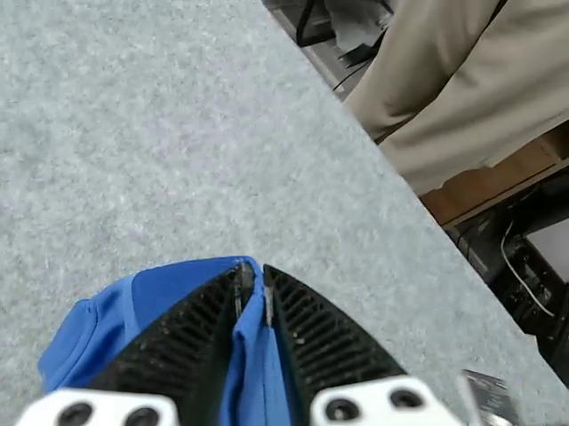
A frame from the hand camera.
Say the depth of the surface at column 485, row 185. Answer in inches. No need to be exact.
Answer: 48 in.
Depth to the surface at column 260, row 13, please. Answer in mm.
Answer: It's roughly 593 mm from the lens.
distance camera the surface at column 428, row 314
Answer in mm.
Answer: Maybe 427 mm.
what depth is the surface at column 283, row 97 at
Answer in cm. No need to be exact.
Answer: Estimated at 52 cm.
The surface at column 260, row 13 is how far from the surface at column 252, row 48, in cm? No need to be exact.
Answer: Roughly 8 cm in a straight line.
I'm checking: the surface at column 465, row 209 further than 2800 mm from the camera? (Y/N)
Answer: N
